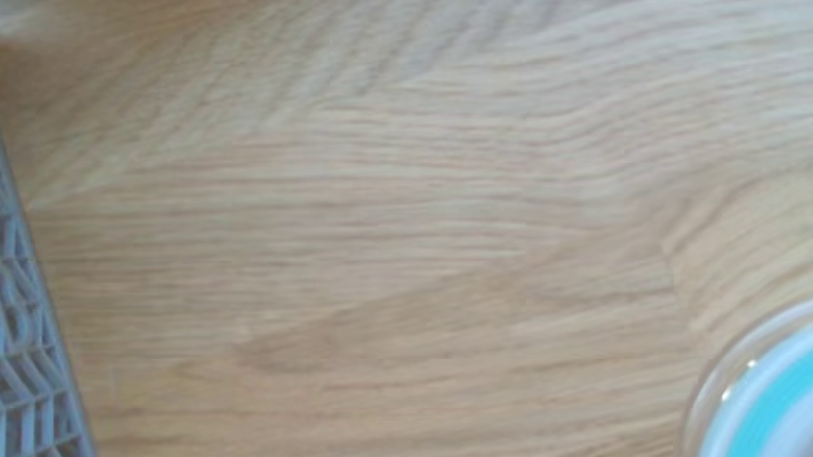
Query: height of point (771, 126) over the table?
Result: 0 mm
